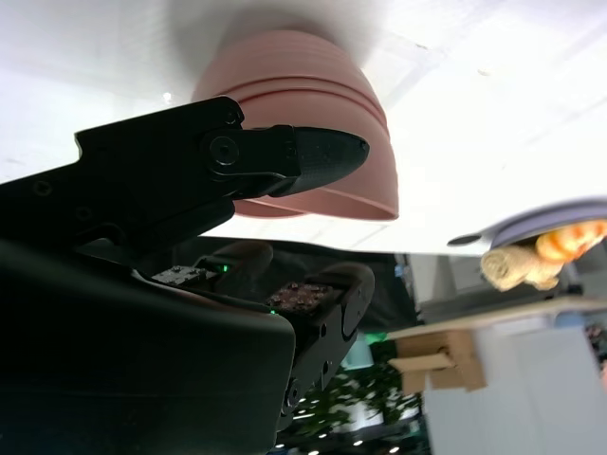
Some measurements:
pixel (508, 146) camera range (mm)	378
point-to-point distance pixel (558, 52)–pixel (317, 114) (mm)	208
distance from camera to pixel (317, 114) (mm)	167
